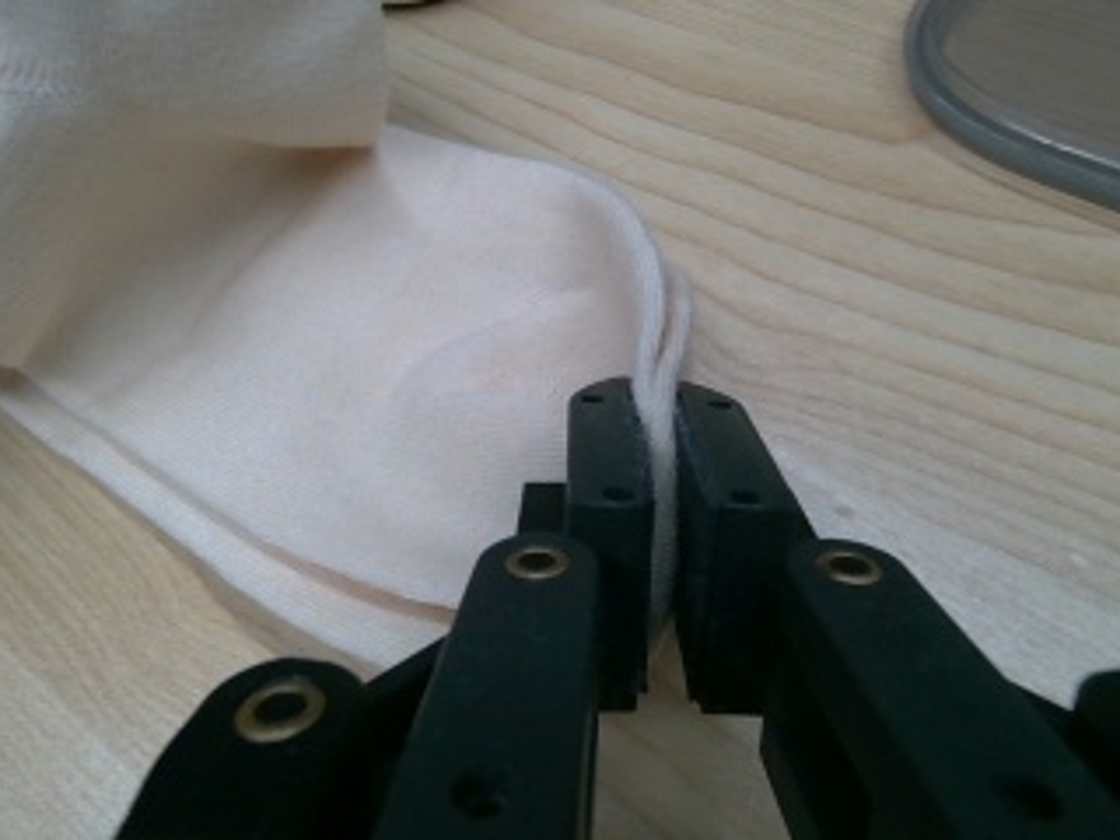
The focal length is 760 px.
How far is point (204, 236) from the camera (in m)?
0.12
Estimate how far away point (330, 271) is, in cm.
12.2
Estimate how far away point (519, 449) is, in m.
0.10
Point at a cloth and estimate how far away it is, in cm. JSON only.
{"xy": [285, 302], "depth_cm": 11.9}
